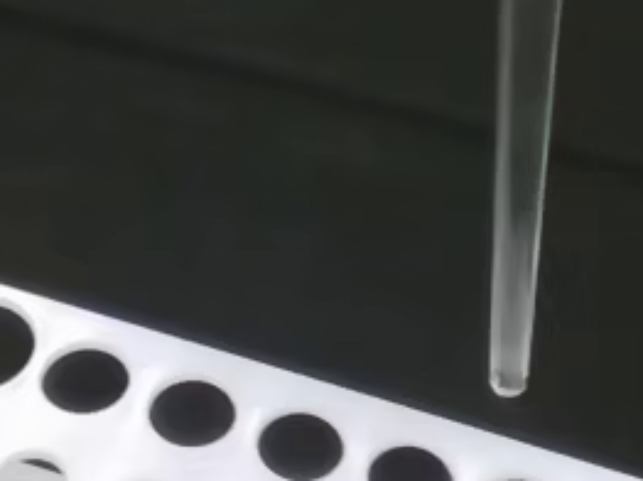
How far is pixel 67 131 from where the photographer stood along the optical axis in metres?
0.573

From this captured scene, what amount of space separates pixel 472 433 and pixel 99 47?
278 mm

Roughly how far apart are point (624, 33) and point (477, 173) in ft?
0.393

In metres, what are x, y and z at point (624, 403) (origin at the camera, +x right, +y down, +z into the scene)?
(0.103, 0.056, 0.513)

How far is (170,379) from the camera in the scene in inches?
15.73

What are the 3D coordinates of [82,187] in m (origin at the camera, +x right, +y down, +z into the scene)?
(-0.088, -0.020, 0.553)

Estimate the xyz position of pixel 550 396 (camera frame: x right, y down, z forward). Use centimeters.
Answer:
(7.8, 5.3, 51.2)

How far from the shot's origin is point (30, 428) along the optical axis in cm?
38.2

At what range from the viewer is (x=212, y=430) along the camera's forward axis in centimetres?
42.7

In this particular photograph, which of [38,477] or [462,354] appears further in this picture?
[462,354]

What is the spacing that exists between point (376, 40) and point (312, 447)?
0.783 feet

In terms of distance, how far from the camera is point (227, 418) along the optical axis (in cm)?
42.5

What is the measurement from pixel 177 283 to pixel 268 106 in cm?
9.9

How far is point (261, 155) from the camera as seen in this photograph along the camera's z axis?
57.5 centimetres

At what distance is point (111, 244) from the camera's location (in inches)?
21.12

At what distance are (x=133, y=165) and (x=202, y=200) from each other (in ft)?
0.100

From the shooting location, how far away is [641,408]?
1.681 ft

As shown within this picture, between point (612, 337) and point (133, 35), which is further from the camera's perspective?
point (133, 35)

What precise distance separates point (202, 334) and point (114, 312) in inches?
1.23

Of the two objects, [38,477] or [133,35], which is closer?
[38,477]

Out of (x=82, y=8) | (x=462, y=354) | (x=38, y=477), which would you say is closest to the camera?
(x=38, y=477)

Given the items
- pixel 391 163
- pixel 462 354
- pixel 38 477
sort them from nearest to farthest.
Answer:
pixel 38 477 < pixel 462 354 < pixel 391 163

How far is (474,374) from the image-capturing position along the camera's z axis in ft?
1.689
